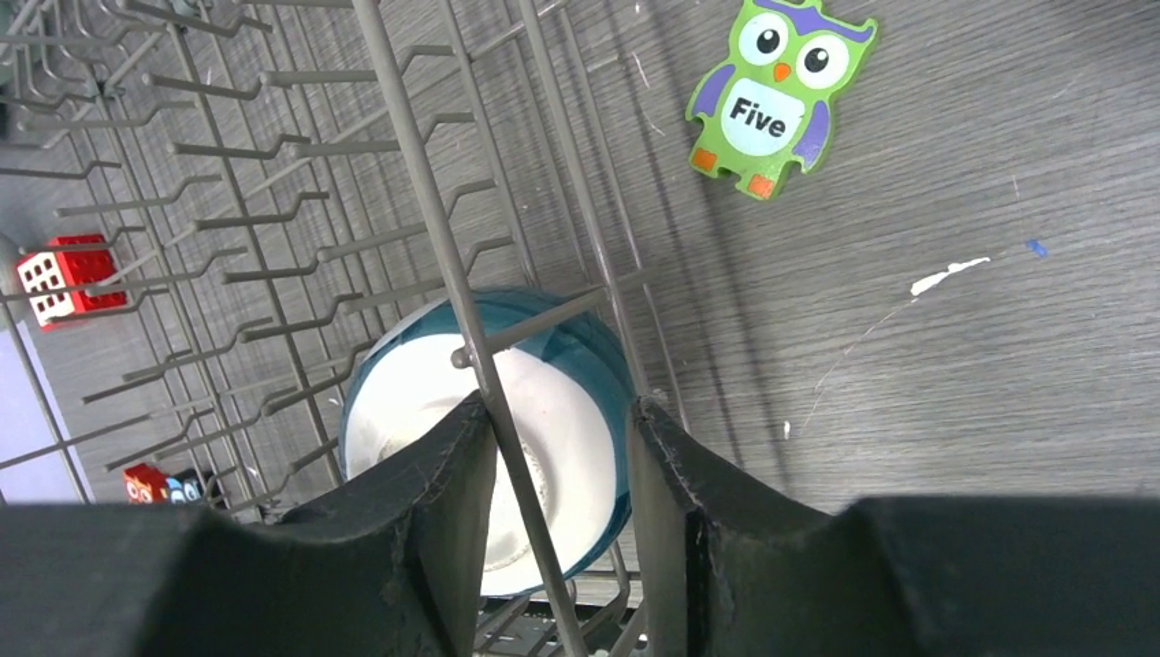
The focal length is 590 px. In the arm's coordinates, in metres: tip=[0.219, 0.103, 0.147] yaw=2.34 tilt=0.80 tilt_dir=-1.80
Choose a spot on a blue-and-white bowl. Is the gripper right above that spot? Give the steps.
Blue-and-white bowl: pixel (565, 377)
Where the gripper would land: (715, 315)
Error right in the picture ≈ -0.014 m
Error up in the picture ≈ -0.002 m
Picture right, in the arm's axes = (cos(yaw), sin(yaw)) = (cos(2.34), sin(2.34)) = (-0.696, 0.718)
Picture up, in the arm's axes = (-sin(yaw), cos(yaw)) = (-0.718, -0.696)
Move = error right * picture right + error up * picture up = -0.014 * (-0.696, 0.718) + (-0.002) * (-0.718, -0.696) = (0.011, -0.009) m
Goal = tip + move = (0.219, 0.103) + (0.011, -0.009) = (0.230, 0.094) m
Distance to move = sqrt(0.011^2 + (-0.009)^2) = 0.014 m
Lined up (within 0.02 m)? 0.014 < 0.02, so yes
